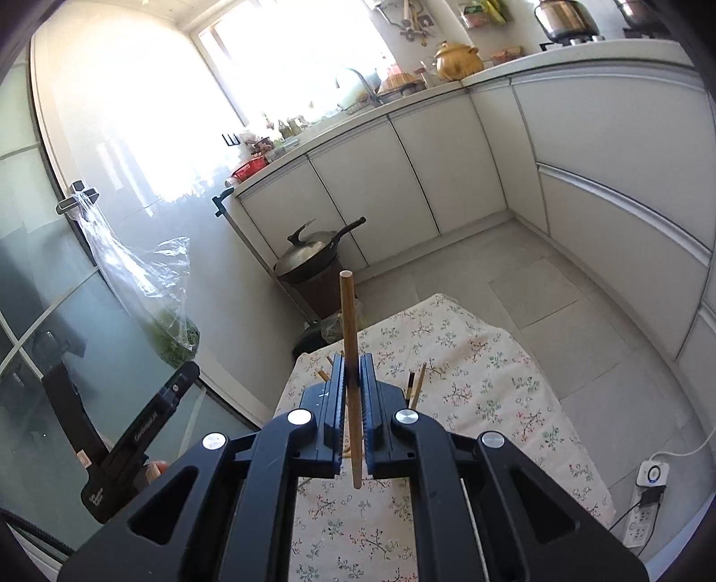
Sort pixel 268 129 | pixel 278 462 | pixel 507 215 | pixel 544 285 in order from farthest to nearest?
pixel 268 129
pixel 507 215
pixel 544 285
pixel 278 462

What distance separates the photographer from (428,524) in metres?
0.041

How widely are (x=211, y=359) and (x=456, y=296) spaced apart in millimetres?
918

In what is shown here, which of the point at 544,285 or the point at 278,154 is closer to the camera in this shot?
the point at 544,285

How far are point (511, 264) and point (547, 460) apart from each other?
0.931 meters

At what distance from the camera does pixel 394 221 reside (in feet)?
4.251

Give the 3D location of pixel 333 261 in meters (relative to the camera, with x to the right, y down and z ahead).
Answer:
(-0.085, -0.149, 1.164)

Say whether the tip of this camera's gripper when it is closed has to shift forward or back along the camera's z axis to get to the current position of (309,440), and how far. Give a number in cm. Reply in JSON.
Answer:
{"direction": "back", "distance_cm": 5.4}

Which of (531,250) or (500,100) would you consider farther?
(531,250)

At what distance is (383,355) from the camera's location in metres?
0.633

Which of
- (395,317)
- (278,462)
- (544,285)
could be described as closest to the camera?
(278,462)

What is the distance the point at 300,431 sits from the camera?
75 mm

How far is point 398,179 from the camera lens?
1173 mm

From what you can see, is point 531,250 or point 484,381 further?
point 531,250

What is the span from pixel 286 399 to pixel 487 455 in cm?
68.6

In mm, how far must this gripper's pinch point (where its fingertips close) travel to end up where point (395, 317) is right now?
598

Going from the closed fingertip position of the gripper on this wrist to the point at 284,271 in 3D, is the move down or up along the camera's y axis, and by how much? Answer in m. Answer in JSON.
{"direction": "up", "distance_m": 0.138}

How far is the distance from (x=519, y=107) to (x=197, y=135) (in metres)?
1.367

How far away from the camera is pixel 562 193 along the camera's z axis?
0.674 metres

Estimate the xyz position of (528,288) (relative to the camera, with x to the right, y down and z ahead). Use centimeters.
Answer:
(66.3, -3.1, 89.7)

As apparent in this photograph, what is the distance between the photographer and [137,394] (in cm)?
37.5

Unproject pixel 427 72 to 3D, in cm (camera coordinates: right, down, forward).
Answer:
(42.1, -127.6, 114.3)

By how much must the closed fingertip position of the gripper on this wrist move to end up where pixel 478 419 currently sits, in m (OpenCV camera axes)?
(0.212, 0.174, 0.274)

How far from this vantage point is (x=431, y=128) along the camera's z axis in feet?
3.379

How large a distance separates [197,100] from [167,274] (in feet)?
4.347

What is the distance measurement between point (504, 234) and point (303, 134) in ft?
4.364

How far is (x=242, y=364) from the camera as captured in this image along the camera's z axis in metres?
0.859
